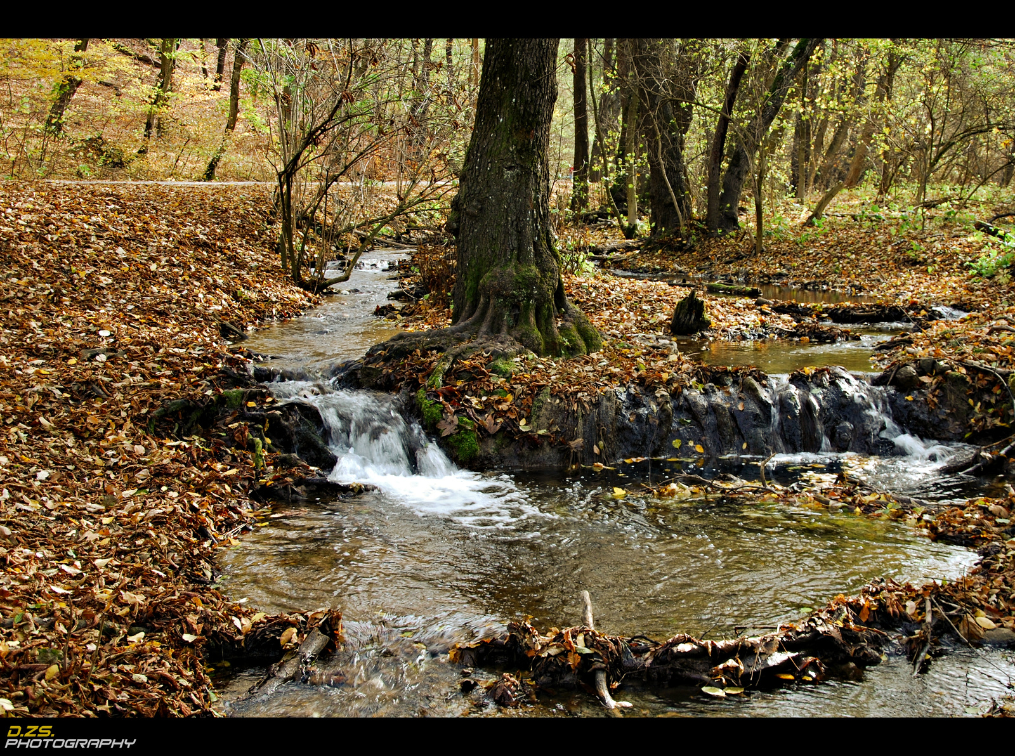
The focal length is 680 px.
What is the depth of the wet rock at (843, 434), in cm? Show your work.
Edge pixels: (842, 420), (842, 451)
True span ≈ 36.3 cm
Span in pixels = 451 − 420 = 31 px
Depth = focal length × true span ÷ span in pixels = 680 × 36.3 ÷ 31 = 796.3 cm
